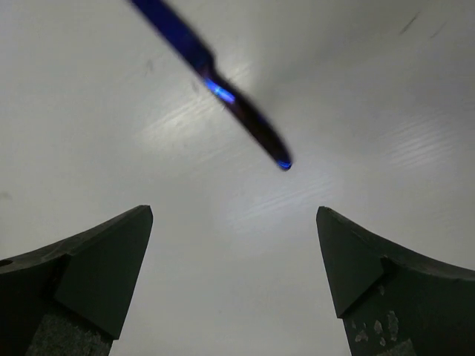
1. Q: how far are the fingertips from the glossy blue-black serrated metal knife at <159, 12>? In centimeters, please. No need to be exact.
15 centimeters
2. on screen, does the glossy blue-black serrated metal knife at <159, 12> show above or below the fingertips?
above
